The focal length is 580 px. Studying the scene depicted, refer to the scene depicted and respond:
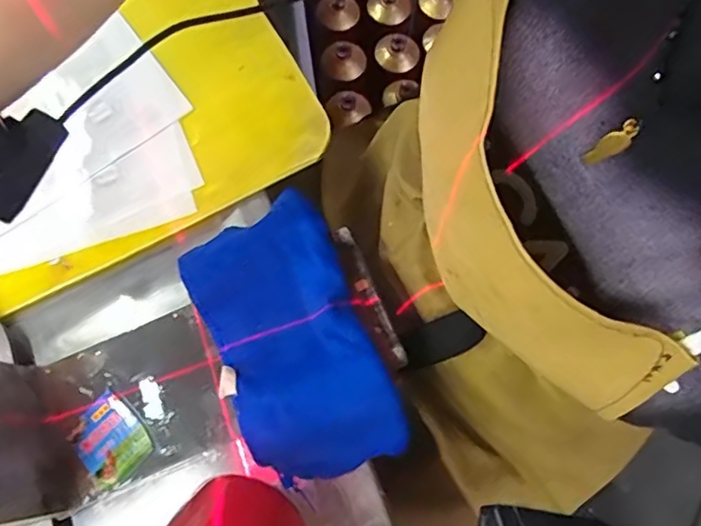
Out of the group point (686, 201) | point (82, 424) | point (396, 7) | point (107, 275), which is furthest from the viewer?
point (396, 7)

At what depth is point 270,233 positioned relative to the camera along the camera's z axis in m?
0.378

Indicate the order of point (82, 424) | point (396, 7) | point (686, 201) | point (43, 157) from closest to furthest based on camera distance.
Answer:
point (686, 201) → point (43, 157) → point (82, 424) → point (396, 7)

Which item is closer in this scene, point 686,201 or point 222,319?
point 686,201

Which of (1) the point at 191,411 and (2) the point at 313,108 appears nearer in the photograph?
(1) the point at 191,411

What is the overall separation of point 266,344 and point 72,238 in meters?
0.187

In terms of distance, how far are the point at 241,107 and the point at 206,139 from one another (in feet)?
0.133

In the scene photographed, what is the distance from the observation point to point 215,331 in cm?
37.5

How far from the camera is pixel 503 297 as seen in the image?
24.7 centimetres

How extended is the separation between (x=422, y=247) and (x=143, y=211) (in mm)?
216

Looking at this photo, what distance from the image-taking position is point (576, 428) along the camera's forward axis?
0.429 metres

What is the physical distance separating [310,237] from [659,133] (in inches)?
8.76

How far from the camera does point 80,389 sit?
400mm

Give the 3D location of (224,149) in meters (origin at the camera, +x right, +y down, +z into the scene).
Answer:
(-0.101, -0.090, 0.460)

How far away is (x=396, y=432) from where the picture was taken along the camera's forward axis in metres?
0.366

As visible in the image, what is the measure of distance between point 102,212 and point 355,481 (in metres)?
0.278

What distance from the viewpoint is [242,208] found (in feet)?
1.476

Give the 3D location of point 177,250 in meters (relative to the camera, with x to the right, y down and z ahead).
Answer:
(-0.132, -0.009, 0.440)

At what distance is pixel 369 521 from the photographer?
1.226 ft

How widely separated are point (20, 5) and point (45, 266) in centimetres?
19.6

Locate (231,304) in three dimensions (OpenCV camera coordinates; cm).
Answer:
(-7.7, 2.7, 37.3)

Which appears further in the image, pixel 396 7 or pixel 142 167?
pixel 396 7

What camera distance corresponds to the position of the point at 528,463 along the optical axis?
472 mm
